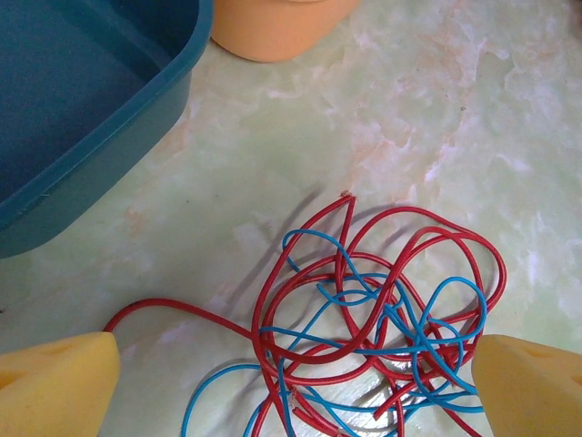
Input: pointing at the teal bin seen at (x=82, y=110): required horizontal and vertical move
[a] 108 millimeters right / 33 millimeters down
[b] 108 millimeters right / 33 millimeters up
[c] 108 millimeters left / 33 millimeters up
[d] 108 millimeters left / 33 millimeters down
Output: [c] 108 millimeters left / 33 millimeters up
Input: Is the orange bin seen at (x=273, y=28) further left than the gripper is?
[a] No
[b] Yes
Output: [b] Yes
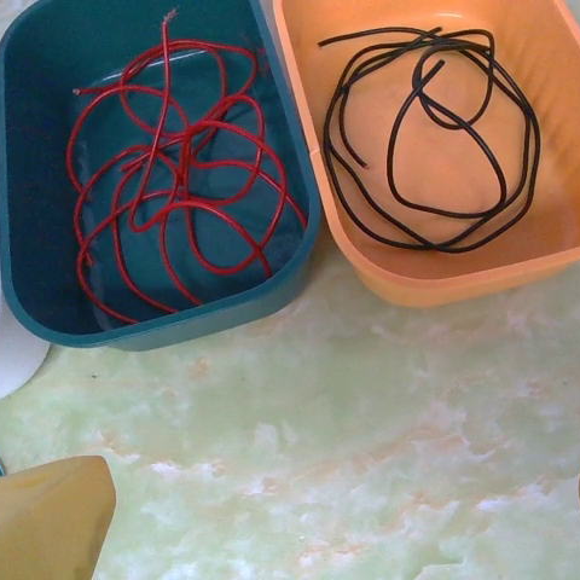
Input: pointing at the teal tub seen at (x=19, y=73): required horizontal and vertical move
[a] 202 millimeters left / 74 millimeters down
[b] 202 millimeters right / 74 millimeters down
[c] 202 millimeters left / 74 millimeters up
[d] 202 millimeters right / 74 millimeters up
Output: [c] 202 millimeters left / 74 millimeters up
